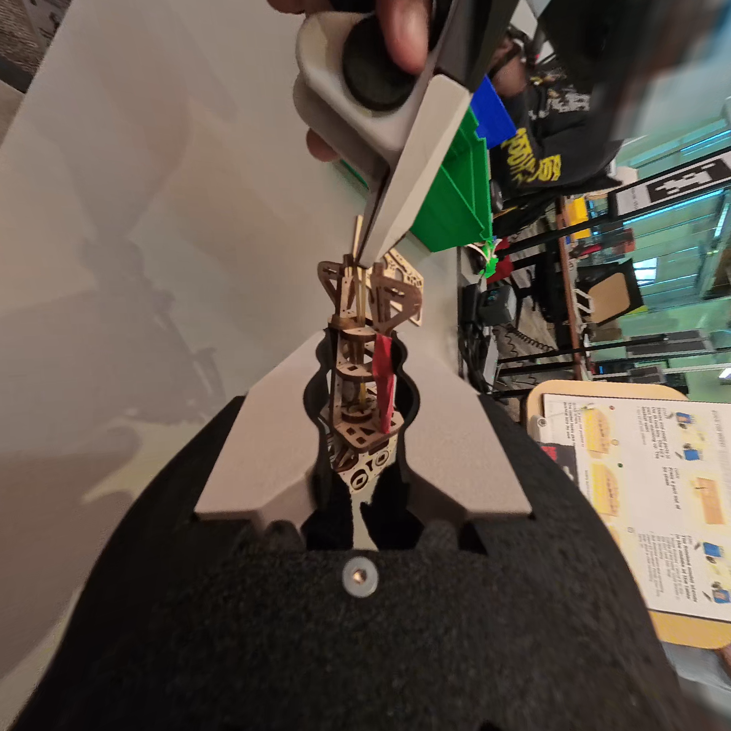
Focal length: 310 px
The spot at pixel 347,30 has a depth from the camera of ten centimetres.
The z-distance from the camera to the spot at pixel 439,268 is fifty-eight centimetres.
The camera sees the spot at pixel 152,275 at a depth of twenty-one centimetres.
Of the spot at pixel 438,189 and the spot at pixel 367,541, the one in front from the camera's view is the spot at pixel 367,541.
Looking through the camera, the spot at pixel 300,484 is about seven centimetres away.
From the spot at pixel 438,189 to the spot at pixel 320,202 it is seventeen centimetres.
